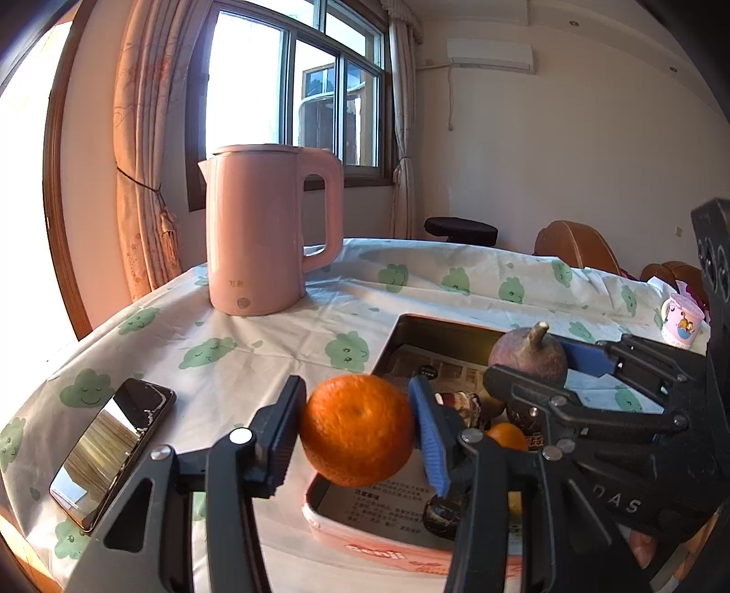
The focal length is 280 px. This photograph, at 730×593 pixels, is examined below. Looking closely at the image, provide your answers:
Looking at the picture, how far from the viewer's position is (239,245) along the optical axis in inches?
12.14

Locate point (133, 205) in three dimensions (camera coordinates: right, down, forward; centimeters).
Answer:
(-66.6, -31.9, 58.6)

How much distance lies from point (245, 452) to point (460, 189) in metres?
2.66

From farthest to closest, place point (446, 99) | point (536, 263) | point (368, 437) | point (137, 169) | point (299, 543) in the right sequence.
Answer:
1. point (446, 99)
2. point (137, 169)
3. point (536, 263)
4. point (299, 543)
5. point (368, 437)

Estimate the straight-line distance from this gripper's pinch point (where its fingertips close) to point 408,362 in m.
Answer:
0.14

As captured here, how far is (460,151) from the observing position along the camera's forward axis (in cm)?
209.7

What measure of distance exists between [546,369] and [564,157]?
2642 mm

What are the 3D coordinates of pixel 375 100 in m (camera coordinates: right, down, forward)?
(0.149, -1.746, 1.814)

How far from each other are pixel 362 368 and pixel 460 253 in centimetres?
27.4

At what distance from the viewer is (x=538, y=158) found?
5.763ft

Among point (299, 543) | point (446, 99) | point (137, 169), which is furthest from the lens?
point (446, 99)

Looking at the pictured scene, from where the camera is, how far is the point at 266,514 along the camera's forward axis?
128mm

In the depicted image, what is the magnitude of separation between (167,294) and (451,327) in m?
0.37

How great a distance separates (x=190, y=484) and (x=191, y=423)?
0.15 metres

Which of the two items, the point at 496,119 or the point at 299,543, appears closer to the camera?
the point at 299,543

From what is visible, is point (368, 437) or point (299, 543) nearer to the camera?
point (368, 437)

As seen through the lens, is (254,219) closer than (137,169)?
Yes

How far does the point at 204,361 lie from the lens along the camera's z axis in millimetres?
254

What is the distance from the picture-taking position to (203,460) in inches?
2.67

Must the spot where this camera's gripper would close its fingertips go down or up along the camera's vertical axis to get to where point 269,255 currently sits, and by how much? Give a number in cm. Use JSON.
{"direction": "up", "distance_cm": 10.5}

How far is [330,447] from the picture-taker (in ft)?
0.28

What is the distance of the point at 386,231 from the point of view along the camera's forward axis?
2.33 m

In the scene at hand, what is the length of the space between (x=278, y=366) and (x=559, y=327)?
376mm

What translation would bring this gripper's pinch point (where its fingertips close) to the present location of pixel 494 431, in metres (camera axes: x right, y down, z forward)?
(0.090, 0.043, 0.024)

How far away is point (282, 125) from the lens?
1.18 m

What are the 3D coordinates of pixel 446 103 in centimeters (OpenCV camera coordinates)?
(82.1, -191.2, 192.8)

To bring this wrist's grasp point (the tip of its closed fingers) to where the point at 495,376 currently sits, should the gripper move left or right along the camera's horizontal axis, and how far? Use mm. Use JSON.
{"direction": "right", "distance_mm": 70}
